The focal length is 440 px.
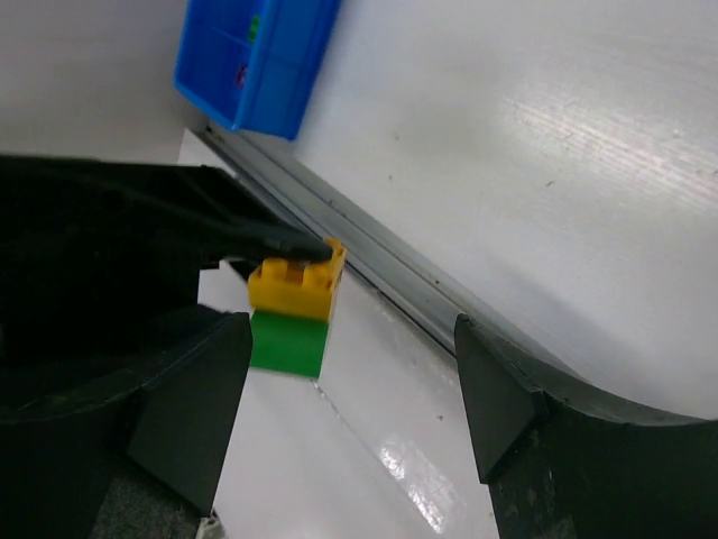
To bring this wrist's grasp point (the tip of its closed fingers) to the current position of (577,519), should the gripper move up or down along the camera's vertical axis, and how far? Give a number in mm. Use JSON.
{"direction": "down", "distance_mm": 20}

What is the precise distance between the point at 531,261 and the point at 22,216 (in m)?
0.312

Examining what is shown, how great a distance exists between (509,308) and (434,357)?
86mm

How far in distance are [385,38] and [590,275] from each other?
0.305 meters

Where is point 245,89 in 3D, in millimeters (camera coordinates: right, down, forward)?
(-133, -191, 472)

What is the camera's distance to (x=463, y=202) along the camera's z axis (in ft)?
1.255

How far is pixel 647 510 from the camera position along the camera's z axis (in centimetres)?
5.1

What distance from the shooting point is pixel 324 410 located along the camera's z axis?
52.0 cm

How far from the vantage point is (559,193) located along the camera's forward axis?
32.6cm

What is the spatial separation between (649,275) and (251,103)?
41.5 cm

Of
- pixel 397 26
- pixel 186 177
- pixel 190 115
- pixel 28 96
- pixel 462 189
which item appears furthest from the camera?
pixel 190 115

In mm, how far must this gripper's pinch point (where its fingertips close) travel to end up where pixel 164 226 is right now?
79

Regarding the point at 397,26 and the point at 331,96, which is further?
the point at 331,96

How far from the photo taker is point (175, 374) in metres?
0.092

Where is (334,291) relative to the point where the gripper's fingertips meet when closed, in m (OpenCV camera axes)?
(-0.008, -0.009, 0.026)

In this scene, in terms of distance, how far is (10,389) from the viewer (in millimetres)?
154

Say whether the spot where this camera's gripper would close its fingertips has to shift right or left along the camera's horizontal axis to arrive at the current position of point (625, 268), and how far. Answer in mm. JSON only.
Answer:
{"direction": "right", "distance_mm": 180}

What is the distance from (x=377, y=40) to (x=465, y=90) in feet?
0.424

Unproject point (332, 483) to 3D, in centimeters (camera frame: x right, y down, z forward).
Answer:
(-4.2, 25.3, 51.2)

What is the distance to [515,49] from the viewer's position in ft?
1.137

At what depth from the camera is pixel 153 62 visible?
667 millimetres

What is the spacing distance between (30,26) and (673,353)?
78.2 centimetres

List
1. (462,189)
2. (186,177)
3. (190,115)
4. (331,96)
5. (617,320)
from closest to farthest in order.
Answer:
1. (186,177)
2. (617,320)
3. (462,189)
4. (331,96)
5. (190,115)

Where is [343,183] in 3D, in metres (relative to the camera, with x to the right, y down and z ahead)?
(-0.028, -0.092, 0.489)

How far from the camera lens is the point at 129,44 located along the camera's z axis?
2.088ft

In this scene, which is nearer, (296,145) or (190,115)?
(296,145)
